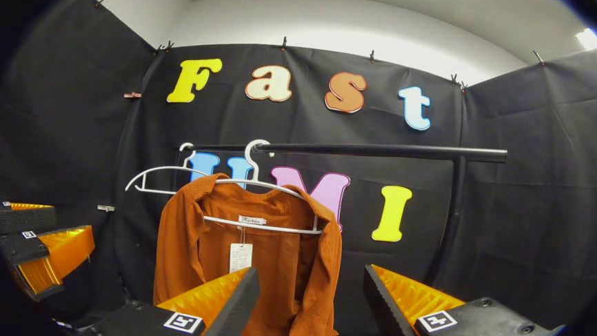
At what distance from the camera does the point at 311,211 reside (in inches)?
17.35

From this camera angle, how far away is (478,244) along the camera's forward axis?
2.306 ft

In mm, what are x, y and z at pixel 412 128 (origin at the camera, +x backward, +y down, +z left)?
(-989, -226, -568)

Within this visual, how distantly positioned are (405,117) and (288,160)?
0.634 meters

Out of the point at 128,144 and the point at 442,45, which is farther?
the point at 442,45

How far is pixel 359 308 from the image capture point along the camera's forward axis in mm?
840

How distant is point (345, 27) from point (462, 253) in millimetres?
1832

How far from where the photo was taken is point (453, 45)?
1.406 meters

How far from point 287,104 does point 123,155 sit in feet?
3.004

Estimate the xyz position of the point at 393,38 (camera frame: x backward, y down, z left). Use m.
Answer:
(-1.367, -1.174, -0.735)

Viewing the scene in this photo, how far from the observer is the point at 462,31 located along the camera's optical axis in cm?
146.8

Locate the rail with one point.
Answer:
(378, 152)

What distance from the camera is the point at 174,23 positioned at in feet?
3.639

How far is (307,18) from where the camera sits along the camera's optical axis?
132.2cm

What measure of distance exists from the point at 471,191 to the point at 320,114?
2.866ft

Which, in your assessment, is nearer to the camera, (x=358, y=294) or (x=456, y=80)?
(x=358, y=294)

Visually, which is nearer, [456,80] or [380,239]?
[380,239]

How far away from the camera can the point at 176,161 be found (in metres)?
0.936
